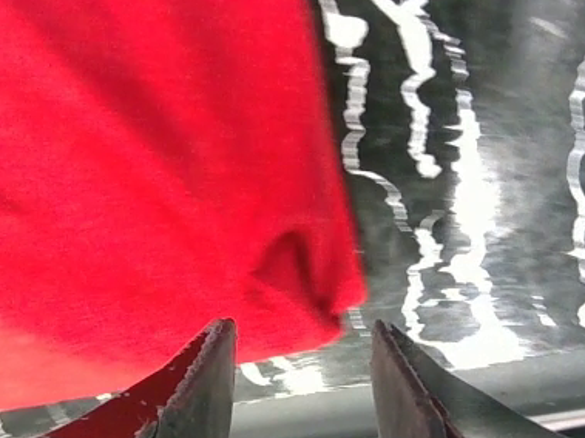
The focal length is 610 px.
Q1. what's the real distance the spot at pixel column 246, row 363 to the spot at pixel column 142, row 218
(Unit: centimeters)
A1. 6.0 cm.

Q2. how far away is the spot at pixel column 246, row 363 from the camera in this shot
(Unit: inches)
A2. 7.3 in.

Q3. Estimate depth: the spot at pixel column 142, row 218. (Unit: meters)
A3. 0.151 m.

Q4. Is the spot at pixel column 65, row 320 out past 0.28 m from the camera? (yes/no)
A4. No.

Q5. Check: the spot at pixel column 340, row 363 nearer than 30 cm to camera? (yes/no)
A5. Yes.

